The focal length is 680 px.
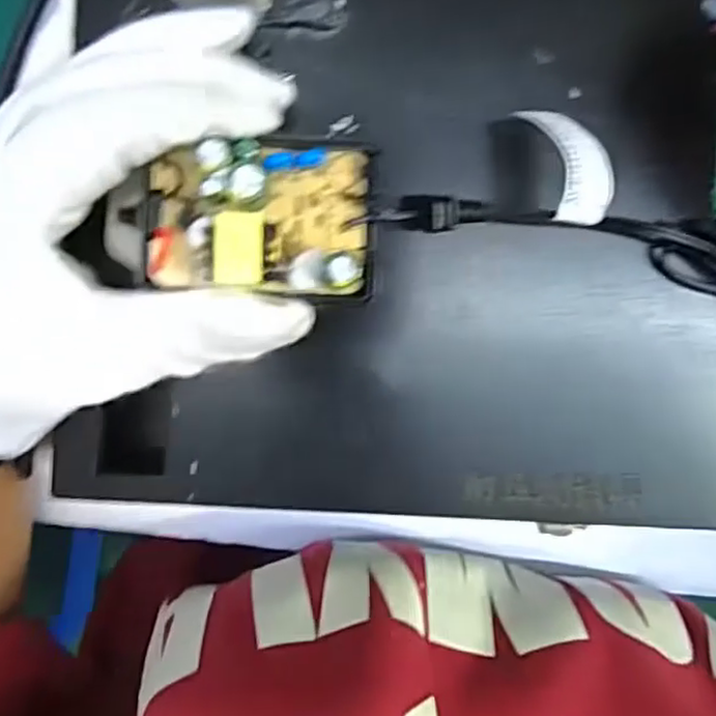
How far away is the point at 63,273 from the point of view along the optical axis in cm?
16.1

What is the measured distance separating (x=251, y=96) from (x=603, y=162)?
0.102 metres

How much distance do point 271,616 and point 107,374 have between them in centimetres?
10.3

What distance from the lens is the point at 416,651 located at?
0.226 metres

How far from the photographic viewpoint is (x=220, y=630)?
0.229 meters

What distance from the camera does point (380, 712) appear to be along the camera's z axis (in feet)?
0.669

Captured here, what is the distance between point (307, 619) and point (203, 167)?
0.150 metres

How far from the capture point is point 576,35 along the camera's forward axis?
24.2cm

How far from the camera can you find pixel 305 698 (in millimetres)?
203

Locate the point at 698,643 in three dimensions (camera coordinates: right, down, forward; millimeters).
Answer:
(119, 99, 257)

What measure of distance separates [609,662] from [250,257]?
17.7cm

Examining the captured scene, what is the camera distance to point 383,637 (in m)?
0.220

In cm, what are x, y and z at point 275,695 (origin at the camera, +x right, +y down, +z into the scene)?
(-2.5, 9.5, 20.4)

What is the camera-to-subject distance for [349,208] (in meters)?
0.167

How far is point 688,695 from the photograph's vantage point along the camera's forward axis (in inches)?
9.07

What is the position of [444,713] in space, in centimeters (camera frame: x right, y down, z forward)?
(2.5, 10.5, 21.8)
